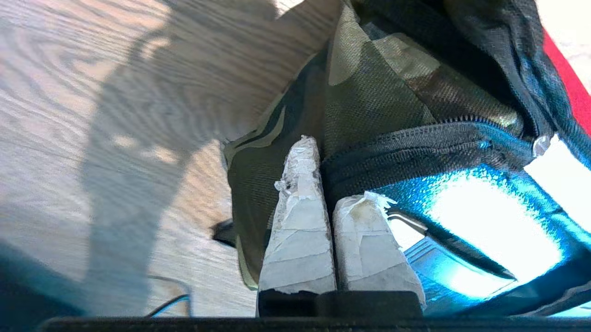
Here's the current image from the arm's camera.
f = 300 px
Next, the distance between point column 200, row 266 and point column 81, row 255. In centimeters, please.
Roughly 16.2 cm.
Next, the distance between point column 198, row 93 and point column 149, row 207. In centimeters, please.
Roughly 17.1 cm.
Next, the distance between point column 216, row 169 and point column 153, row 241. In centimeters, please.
Roughly 15.5 cm.
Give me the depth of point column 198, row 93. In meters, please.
0.300 m or so.
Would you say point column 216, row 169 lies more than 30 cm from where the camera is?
yes
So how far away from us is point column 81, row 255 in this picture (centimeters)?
Estimated at 41.8 cm.
